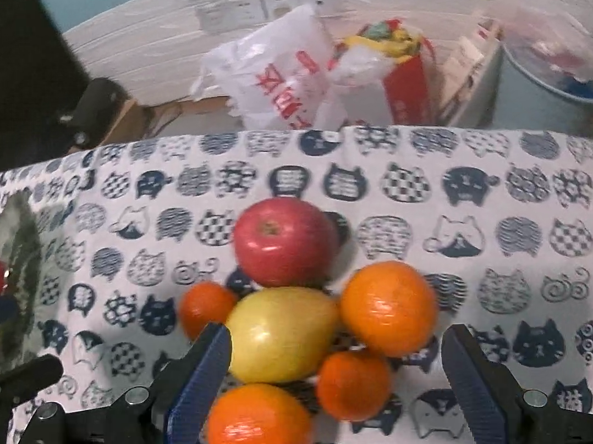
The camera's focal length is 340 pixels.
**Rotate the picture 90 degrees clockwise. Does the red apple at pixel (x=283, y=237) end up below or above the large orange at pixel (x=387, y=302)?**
above

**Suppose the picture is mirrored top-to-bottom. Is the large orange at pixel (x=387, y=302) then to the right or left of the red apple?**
right

